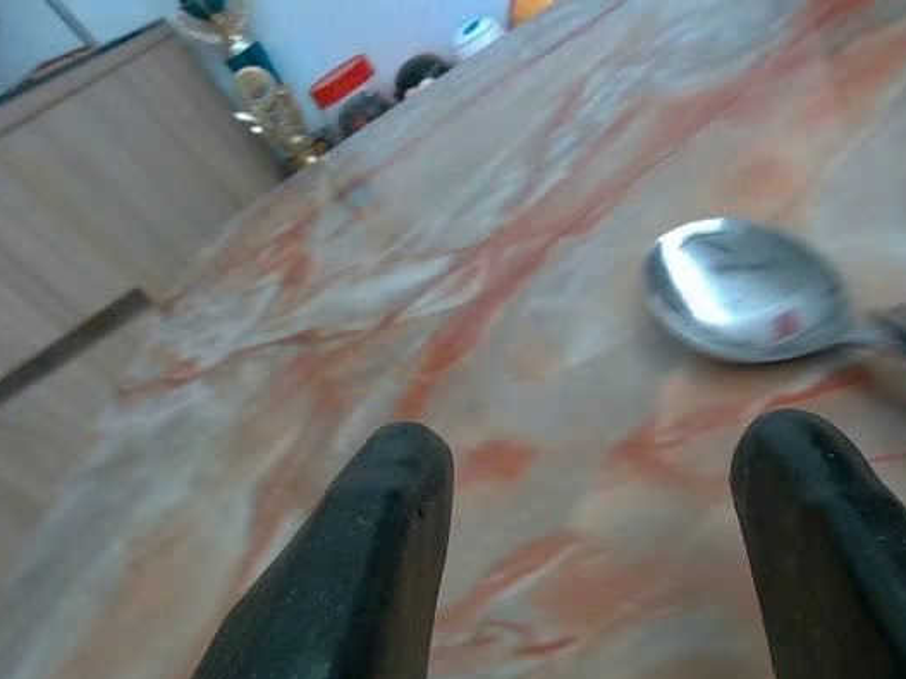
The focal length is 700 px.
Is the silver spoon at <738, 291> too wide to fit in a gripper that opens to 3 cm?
yes
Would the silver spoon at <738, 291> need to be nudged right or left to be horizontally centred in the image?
left
